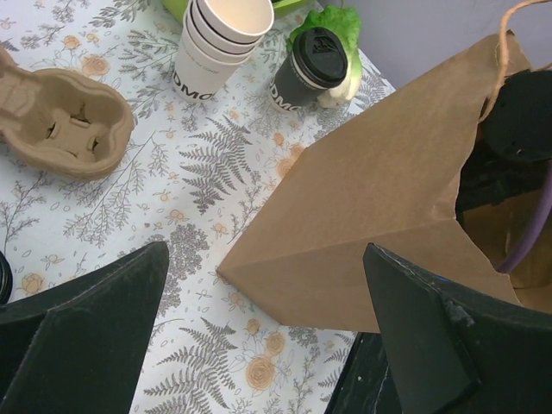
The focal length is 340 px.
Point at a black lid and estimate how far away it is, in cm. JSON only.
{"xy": [321, 58], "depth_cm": 46.3}
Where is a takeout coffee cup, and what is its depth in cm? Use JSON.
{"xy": [240, 21], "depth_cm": 34.9}
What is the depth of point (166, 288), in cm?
39.9
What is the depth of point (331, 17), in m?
0.555
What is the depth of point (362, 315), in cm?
29.6
